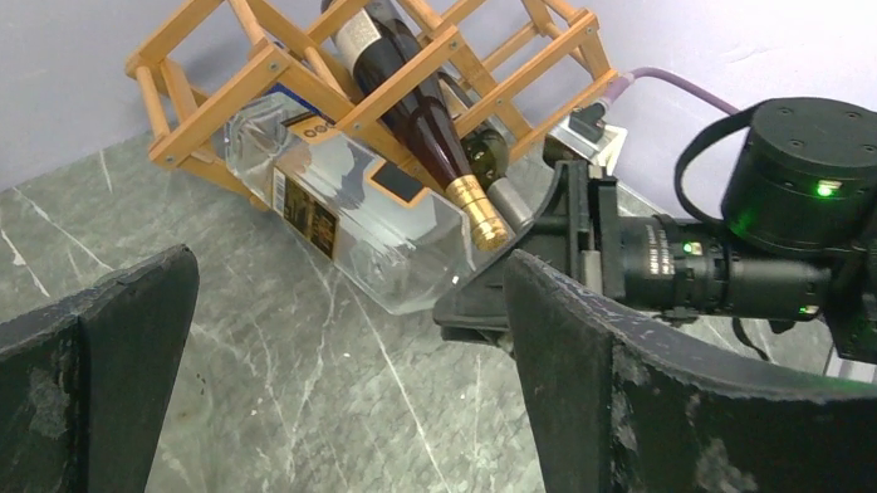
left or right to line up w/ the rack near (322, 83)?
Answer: Should be left.
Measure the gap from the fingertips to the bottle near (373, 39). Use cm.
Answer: About 40.6 cm from the bottle near (373, 39).
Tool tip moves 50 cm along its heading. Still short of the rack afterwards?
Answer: no
